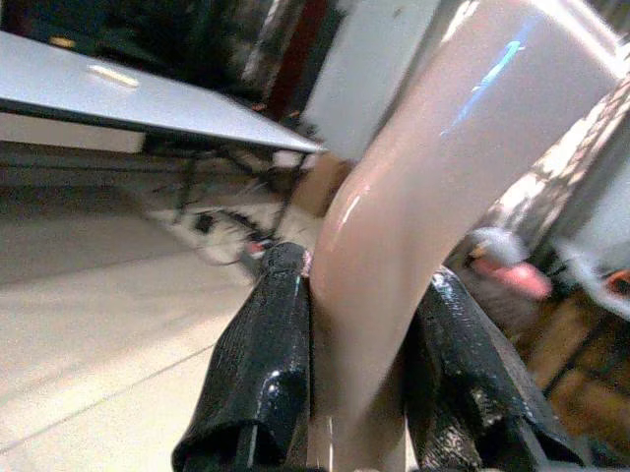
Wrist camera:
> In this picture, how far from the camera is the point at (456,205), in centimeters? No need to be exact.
Roughly 6 centimeters from the viewpoint.
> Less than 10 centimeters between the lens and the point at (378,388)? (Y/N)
Y
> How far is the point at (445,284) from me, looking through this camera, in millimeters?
Estimated at 70 millimeters.
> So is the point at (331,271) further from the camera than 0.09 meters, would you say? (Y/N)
N
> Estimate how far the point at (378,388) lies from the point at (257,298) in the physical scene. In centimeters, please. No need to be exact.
I get 3 centimeters.
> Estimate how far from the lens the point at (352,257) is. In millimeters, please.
Looks like 63 millimeters.
